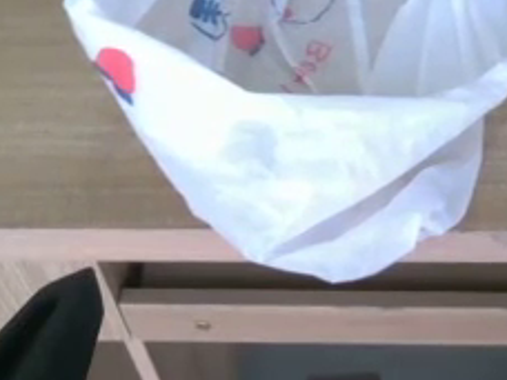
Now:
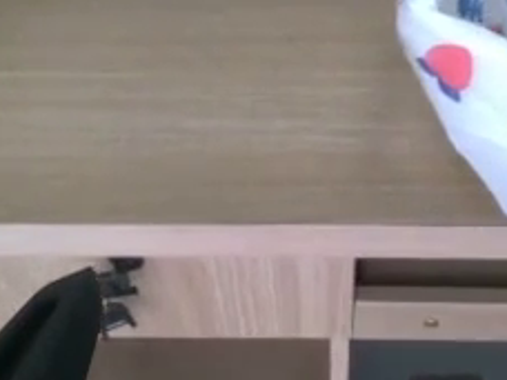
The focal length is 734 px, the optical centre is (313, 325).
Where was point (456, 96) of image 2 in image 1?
[129, 100]
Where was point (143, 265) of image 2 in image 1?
out of view
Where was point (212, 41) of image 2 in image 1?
out of view
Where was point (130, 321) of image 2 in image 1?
out of view
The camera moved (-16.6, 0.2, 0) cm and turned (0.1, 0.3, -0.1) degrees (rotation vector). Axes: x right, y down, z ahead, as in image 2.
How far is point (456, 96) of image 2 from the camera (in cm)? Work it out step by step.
Match in image 1: (129, 100)
Lens distortion: small
Corrected for the turn = (129, 100) rotated by (-0.1, -0.3, 0.1) degrees = (125, 101)
Shift in x = 125 - 456 = -331 px
Pixels from centre = 125 - 313 = -188 px
Depth = (focal length · move right - pixels from centre · move ahead) / shift = (734 · (-16.6) - (-188) · 0) / (-331) = (-12184.4 - 0) / (-331) = -12184.4 / (-331) = 36.8 cm
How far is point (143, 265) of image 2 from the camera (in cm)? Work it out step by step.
Match in image 1: out of view, so can't triangulate
Depth by eye ≈ 46.9 cm
